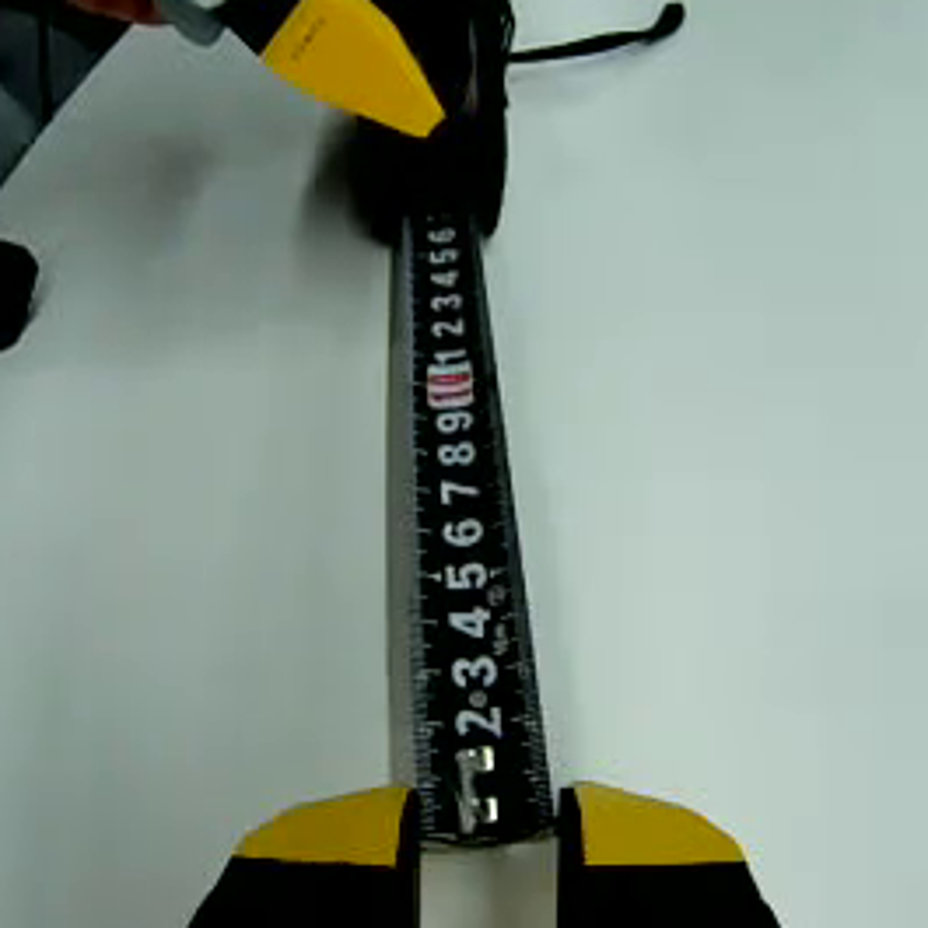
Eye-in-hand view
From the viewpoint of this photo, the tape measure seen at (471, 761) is four inches away.
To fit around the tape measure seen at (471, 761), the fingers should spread one inch.
